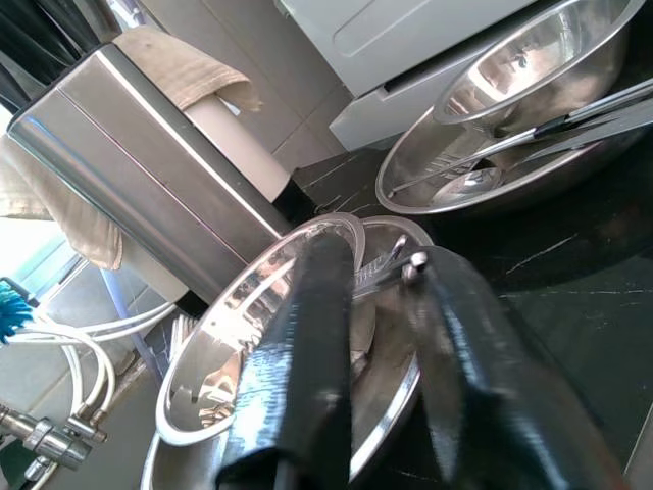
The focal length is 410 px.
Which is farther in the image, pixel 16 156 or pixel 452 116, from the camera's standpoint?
pixel 16 156

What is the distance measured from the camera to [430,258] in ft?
0.280

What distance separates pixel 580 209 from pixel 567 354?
0.077 meters

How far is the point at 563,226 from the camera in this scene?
0.190m

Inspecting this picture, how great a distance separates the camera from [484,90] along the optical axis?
276 millimetres

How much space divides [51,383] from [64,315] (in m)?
0.085

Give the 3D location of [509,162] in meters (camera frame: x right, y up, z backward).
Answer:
(0.105, 0.046, -0.234)

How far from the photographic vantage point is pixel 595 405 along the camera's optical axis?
12.9 cm

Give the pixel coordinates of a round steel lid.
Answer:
(256, 338)

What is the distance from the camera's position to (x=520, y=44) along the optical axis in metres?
0.266

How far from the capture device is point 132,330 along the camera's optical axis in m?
0.482

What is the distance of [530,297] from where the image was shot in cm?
17.5

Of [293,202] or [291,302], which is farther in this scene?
[293,202]

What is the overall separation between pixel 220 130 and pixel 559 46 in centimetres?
32.8

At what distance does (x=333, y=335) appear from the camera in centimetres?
6.4

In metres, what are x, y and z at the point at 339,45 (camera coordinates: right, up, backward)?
(0.015, 0.229, -0.473)

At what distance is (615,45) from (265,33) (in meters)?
0.549

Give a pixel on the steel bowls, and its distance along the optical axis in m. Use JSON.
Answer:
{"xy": [510, 113], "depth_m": 0.233}

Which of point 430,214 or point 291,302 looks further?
point 430,214
